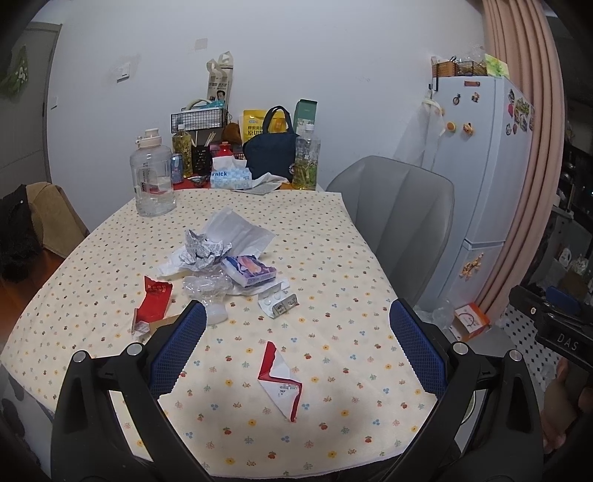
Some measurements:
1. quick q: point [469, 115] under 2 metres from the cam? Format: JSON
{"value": true}
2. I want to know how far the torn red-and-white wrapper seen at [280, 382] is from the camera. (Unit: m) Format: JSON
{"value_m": 0.202}
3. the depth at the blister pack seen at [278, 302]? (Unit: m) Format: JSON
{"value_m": 0.279}
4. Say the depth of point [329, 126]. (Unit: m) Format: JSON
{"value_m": 1.079}
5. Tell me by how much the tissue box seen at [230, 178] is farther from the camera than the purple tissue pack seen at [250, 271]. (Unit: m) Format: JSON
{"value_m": 0.392}
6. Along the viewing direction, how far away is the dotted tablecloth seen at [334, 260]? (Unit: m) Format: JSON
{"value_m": 0.415}
